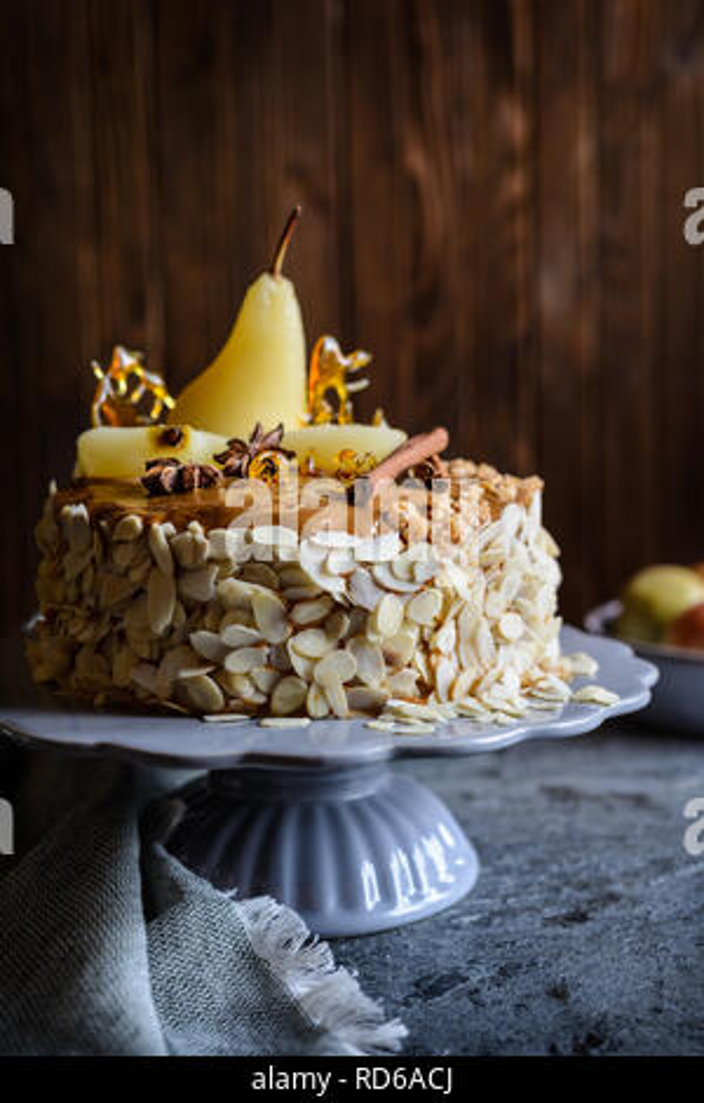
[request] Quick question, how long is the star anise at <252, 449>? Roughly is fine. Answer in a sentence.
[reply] It's about 2 cm long.
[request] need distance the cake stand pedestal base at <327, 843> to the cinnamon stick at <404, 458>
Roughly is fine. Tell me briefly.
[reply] roughly 14 cm
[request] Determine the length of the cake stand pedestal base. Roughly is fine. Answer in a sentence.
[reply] That's around 11 cm.
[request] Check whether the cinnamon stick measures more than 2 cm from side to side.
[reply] No
